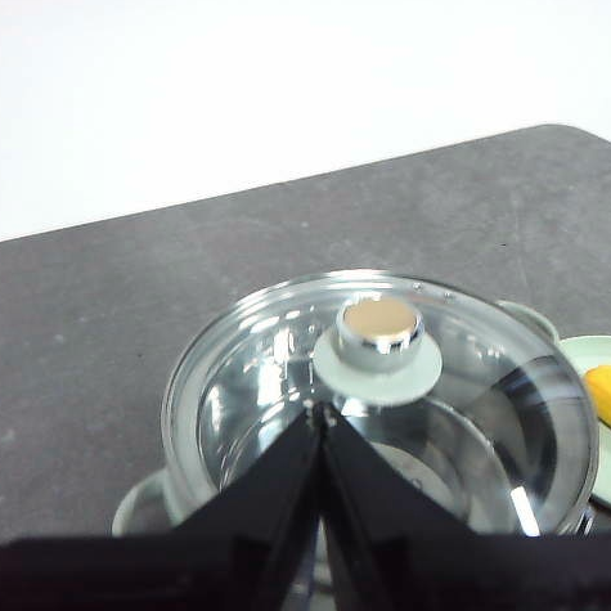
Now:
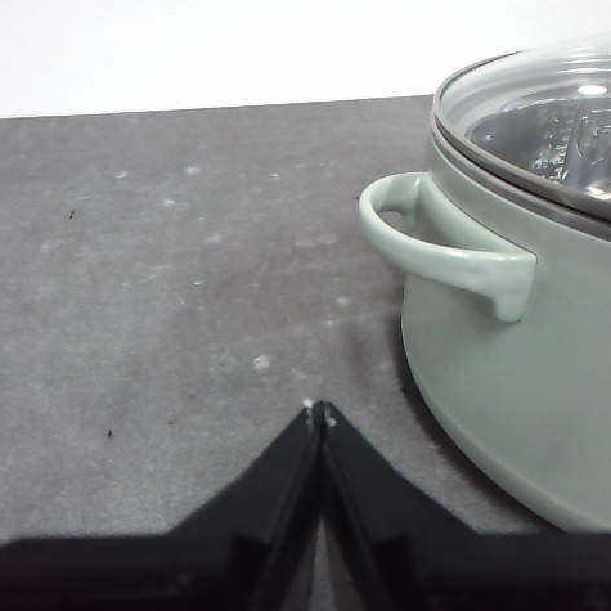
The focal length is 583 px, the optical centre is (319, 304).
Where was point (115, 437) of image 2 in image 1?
out of view
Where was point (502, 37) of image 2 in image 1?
[251, 145]
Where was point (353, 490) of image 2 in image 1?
on the gripper
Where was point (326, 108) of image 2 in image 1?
[101, 232]
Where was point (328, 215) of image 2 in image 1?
[115, 383]
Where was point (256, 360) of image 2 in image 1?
hidden
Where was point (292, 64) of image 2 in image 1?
[59, 195]
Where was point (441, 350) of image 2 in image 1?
hidden
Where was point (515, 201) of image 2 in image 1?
hidden
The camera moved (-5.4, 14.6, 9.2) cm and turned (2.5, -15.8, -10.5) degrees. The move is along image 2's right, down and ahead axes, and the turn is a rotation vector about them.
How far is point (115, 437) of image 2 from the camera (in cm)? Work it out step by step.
Same point in image 1: out of view, so can't triangulate
Depth ≈ 27.8 cm
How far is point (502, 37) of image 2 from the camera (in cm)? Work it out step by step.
Same point in image 1: (251, 145)
Lens distortion: small
Corrected for the turn = (251, 145) rotated by (-2.5, 15.8, 10.5) degrees = (440, 175)
Disparity in y = 175 - 37 = 138 px
Pixels from centre = 175 - 304 = -129 px
Depth = (focal length · move down - pixels from centre · move ahead) / disparity = (583 · 14.6 - (-129) · 9.2) / 138 = (8511.8 - (-1186.8)) / 138 = 9698.6 / 138 = 70.3 cm
